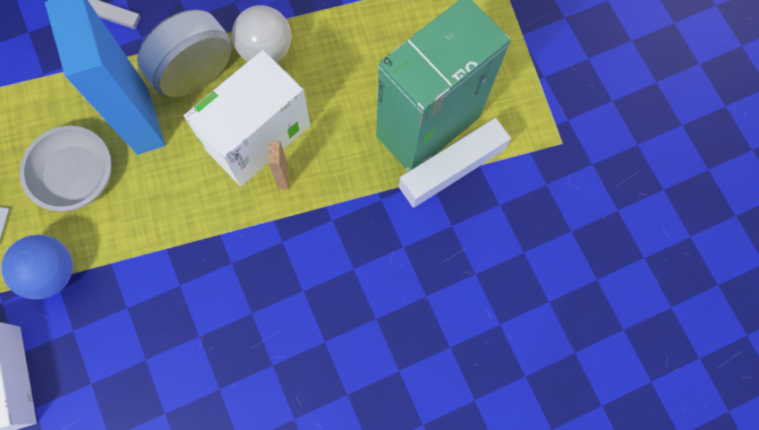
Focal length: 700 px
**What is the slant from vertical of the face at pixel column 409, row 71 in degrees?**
approximately 90°

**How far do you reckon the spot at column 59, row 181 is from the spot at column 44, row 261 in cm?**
approximately 10cm

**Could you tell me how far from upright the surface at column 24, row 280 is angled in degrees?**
approximately 54°

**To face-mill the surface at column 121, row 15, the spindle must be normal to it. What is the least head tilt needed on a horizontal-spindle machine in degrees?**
approximately 89°

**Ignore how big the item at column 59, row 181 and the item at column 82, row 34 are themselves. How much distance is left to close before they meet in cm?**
approximately 2cm

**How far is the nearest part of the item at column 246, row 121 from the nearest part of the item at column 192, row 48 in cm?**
approximately 4cm

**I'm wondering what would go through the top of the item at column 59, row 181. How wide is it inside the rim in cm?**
approximately 8cm

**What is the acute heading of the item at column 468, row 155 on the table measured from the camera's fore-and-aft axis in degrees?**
approximately 53°

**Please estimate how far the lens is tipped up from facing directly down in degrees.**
approximately 15°

